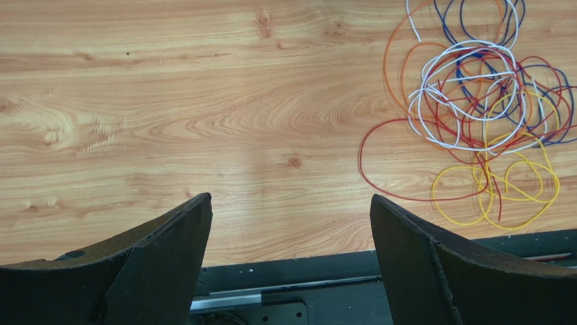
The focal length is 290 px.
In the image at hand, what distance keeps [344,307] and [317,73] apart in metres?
0.29

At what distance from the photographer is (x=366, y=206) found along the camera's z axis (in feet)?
1.18

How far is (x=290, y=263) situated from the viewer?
0.36 meters

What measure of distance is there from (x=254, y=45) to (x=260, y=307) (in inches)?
12.35

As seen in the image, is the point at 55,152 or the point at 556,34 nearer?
the point at 55,152

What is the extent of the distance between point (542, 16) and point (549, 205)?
9.68 inches

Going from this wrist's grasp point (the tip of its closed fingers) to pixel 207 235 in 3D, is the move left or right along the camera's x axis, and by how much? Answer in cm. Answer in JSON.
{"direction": "left", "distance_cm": 4.0}

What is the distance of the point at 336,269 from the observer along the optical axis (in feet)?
1.18

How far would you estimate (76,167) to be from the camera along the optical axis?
0.34 metres

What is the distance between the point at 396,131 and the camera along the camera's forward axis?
0.36m

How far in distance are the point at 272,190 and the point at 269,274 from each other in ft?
0.34

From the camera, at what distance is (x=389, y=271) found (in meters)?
0.12

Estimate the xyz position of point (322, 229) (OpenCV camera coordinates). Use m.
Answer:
(0.035, 0.078, 0.356)

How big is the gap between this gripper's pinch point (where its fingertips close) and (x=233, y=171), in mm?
212

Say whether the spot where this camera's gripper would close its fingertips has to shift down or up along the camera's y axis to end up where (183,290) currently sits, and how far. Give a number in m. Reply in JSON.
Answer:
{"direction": "down", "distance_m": 0.029}

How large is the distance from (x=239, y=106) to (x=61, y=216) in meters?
0.24

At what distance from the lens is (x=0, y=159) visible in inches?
13.00

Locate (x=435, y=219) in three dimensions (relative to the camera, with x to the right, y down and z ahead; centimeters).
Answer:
(17.9, 6.8, 36.6)

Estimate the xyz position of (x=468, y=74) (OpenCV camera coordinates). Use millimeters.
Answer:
(223, -115, 369)

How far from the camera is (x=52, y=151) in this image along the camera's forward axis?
334 mm

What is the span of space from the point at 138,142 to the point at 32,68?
14.6 centimetres

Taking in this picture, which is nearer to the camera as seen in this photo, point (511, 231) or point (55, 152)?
point (55, 152)

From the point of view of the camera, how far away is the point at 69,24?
0.34 metres

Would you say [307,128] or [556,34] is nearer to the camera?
[307,128]

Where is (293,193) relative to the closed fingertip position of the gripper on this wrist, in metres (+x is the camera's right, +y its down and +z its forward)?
(0.001, 0.016, 0.204)
